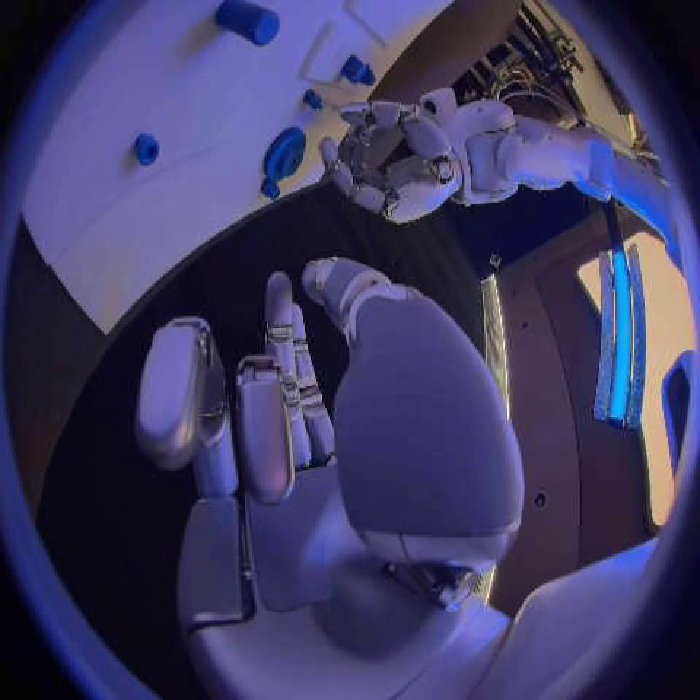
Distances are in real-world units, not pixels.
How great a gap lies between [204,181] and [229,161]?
0.091 feet

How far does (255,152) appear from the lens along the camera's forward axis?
14.9 cm

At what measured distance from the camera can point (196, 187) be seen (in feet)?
0.382

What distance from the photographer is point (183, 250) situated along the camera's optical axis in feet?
0.500

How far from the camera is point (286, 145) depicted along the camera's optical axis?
0.536ft

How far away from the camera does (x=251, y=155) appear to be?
0.147 metres

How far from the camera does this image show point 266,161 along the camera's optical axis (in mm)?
168

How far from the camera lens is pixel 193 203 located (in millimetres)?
126

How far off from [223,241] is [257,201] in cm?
6.3

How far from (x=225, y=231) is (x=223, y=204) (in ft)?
0.134

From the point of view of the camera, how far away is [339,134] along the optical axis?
0.241 metres

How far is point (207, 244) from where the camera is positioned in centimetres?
18.7

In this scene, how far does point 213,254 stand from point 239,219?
5.1cm

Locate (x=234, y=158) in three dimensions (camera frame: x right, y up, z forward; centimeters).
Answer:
(-10.4, 14.1, 13.1)

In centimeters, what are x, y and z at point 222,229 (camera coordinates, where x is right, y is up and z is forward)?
(-15.2, 11.7, 19.5)

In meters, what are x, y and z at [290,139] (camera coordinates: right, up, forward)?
(-0.060, 0.183, 0.162)
